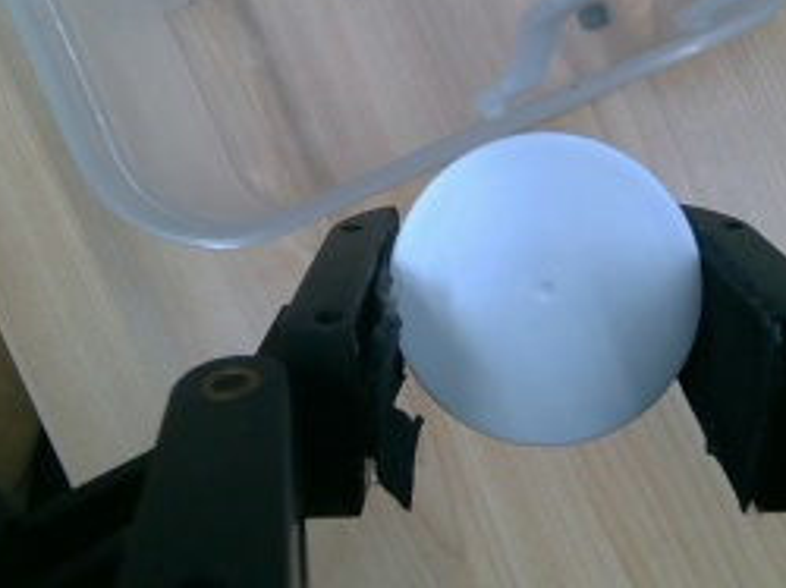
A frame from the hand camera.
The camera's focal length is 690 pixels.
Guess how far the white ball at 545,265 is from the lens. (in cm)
8.4 cm.
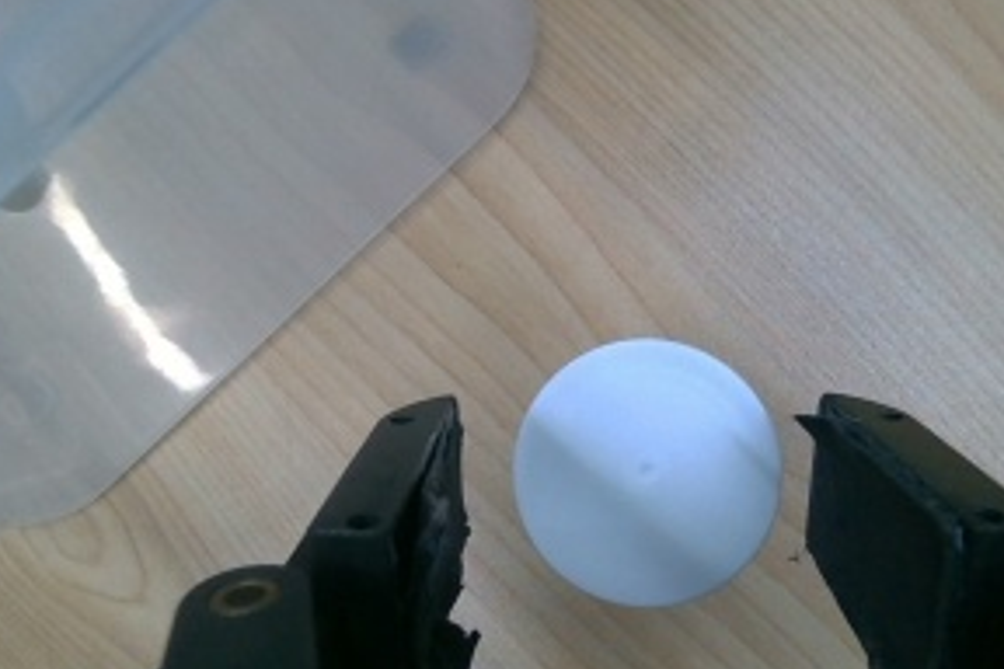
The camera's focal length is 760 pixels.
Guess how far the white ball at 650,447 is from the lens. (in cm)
11.3 cm.
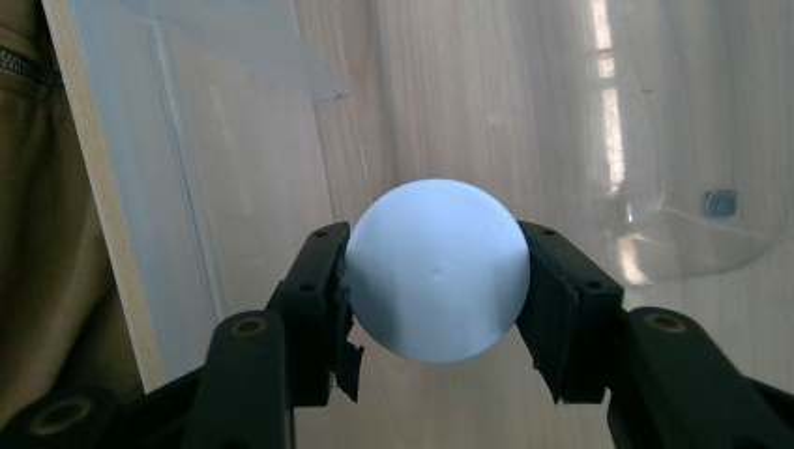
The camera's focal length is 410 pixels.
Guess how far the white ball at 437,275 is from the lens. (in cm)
8.4 cm.
